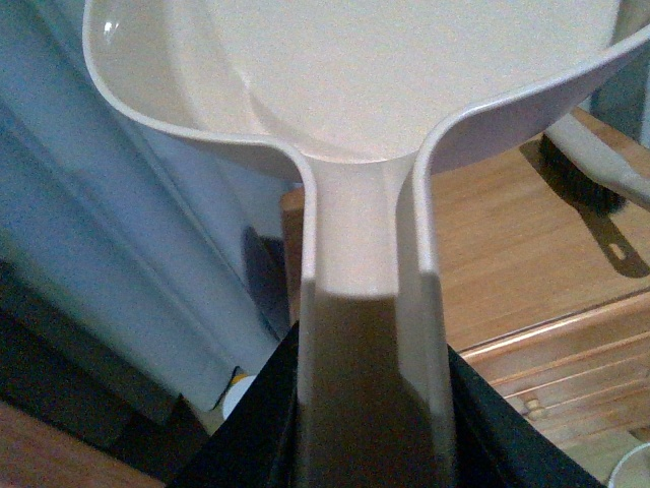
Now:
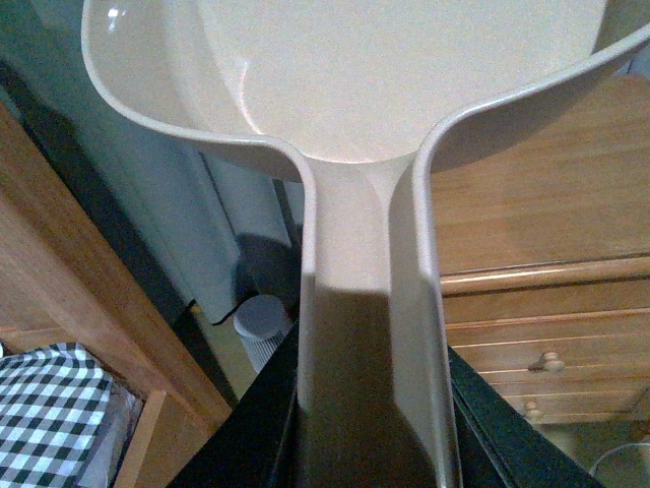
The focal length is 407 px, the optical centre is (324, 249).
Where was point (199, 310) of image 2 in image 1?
[189, 401]
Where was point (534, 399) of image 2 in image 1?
hidden
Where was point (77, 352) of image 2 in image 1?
out of view
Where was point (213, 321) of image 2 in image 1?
[207, 408]
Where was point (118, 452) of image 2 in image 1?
out of view
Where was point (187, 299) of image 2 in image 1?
[175, 391]
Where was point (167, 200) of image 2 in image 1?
[127, 312]
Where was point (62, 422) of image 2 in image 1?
out of view
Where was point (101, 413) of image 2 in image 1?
out of view
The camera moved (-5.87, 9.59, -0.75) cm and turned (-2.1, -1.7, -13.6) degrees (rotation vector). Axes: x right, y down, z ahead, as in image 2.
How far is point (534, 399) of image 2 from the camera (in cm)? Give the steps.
In image 1: hidden, so can't triangulate
Estimated depth ≈ 60.3 cm
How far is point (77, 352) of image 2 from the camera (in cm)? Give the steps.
In image 1: out of view, so can't triangulate
Estimated depth ≈ 43.4 cm
